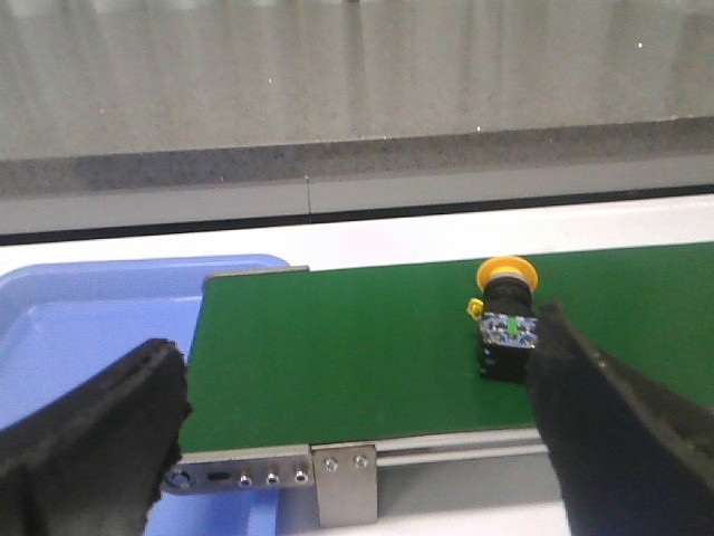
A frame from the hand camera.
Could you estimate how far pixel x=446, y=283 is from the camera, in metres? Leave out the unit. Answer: 0.39
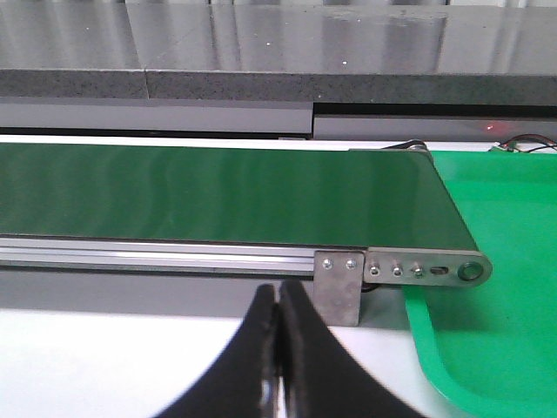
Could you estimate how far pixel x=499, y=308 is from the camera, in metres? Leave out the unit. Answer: 0.33
